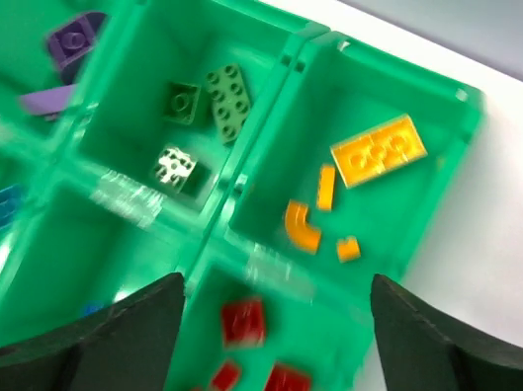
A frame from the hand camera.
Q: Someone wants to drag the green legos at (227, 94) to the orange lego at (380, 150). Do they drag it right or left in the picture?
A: right
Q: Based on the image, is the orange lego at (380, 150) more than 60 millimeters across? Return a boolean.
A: False
